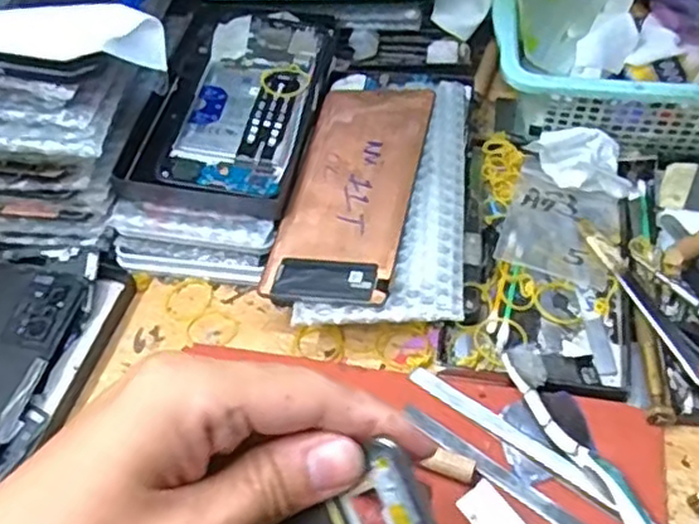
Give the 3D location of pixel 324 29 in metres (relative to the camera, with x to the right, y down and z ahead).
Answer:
(-0.017, -0.156, 0.496)

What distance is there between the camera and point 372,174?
0.423 metres

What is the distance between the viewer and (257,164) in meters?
0.432

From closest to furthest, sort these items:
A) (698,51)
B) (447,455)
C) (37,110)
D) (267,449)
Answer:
(267,449) < (447,455) < (37,110) < (698,51)

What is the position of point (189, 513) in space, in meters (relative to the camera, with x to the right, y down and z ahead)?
(-0.044, 0.069, 0.203)

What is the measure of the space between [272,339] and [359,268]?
6.7cm

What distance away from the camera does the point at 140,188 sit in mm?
433

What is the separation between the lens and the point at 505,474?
349 mm

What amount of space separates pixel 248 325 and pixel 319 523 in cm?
19.8

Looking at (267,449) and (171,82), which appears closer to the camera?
(267,449)

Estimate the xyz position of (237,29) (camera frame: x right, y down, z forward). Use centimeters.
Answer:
(-7.4, -15.4, 49.1)

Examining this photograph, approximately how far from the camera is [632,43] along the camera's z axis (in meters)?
0.460

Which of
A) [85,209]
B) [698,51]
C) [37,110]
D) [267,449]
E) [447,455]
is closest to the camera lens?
[267,449]

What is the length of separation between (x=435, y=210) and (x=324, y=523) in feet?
0.681

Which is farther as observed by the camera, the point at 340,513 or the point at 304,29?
the point at 304,29

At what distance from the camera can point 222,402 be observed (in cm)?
20.8

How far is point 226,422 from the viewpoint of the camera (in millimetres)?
209

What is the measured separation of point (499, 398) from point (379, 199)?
12.5 cm

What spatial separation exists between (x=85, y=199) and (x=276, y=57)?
154 millimetres

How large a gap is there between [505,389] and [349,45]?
27.8 centimetres

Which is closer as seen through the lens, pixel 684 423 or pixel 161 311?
pixel 684 423

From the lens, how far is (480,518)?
13.31 inches

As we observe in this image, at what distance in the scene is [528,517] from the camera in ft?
1.104
